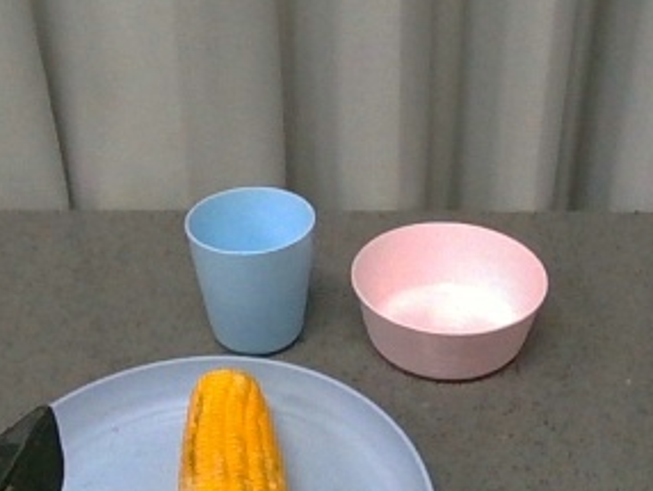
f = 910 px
By how much does the camera's distance to pixel [622, 97] exceed its distance to pixel [295, 412] in centimeters? Number only.

18.7

distance camera pixel [99, 215]
[centimeters] Number only.

71.7

Which sits closer to the camera, pixel [97, 133] or pixel [231, 391], in this frame?

pixel [231, 391]

Calculate the distance from pixel [231, 391] to pixel [364, 448]. [centimeters] Number only.

7.5

Please tell me whether pixel [364, 448] or pixel [562, 208] is farther from the camera.

pixel [562, 208]

Pixel [295, 412] is how far from pixel [97, 133] in centimeters? Number only.

31.0

I'd like to know the distance between pixel [622, 97] and pixel [562, 208]. [centimeters] Number only.

10.4

